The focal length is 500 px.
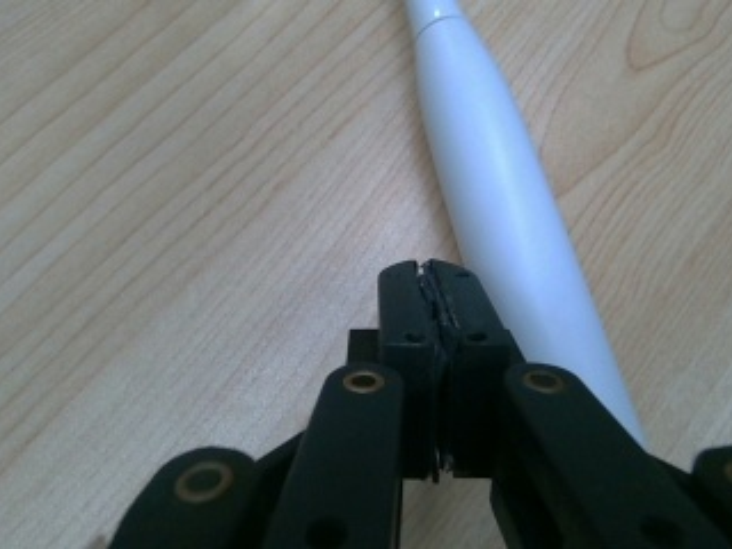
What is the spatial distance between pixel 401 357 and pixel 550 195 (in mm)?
64

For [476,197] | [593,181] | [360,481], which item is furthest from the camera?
[593,181]

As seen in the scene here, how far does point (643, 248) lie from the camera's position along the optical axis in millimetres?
132

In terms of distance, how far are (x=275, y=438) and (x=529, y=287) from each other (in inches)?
2.71

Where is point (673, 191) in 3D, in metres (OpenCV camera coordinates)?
(0.086, -0.023, 0.136)

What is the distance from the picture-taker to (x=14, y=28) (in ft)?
0.50

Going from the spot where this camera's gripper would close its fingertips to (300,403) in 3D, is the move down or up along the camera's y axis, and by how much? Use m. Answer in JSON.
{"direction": "down", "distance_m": 0.024}

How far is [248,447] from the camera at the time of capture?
0.390ft

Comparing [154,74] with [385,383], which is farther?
[154,74]

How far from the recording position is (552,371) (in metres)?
0.07

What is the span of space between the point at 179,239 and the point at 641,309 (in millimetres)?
123

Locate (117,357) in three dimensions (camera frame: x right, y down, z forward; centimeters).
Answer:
(-6.2, 2.1, 12.5)

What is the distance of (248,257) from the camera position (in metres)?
0.13

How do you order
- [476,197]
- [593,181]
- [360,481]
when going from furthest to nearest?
1. [593,181]
2. [476,197]
3. [360,481]

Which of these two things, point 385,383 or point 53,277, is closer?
point 385,383

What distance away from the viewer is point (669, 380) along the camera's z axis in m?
0.12

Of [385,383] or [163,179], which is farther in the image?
[163,179]

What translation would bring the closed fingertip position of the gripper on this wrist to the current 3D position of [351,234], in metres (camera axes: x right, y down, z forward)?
(-0.015, -0.018, 0.020)

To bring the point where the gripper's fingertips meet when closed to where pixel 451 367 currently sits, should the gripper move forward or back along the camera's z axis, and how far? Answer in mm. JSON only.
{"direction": "back", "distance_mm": 37}

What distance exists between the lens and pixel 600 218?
0.13m

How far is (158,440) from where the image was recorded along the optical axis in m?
0.12

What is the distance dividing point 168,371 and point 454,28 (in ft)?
0.37

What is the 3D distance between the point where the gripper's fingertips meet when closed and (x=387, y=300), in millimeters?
25

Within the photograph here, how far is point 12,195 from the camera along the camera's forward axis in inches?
5.41

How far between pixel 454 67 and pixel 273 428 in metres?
0.10

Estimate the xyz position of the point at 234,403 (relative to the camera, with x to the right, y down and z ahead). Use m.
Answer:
(-0.032, 0.032, 0.122)
